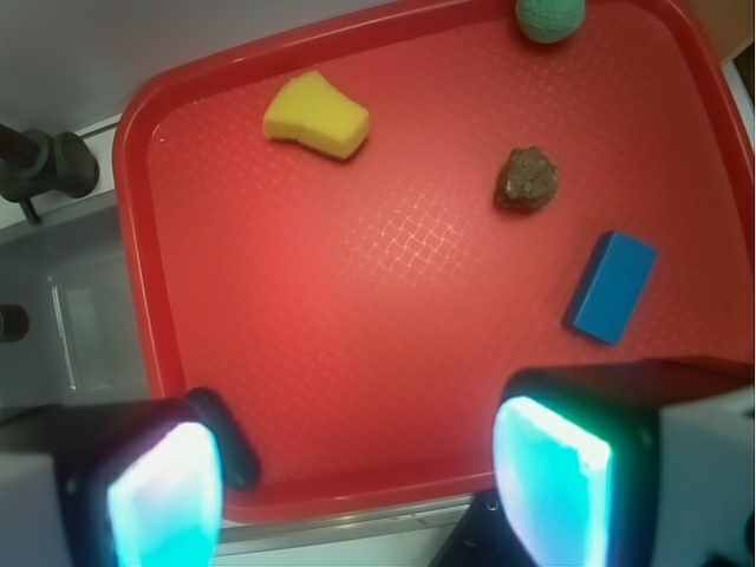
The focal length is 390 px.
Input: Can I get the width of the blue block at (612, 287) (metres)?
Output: roughly 0.033 m
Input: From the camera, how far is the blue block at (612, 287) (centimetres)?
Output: roughly 21.8 cm
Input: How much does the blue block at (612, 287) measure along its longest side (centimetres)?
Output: roughly 6.3 cm
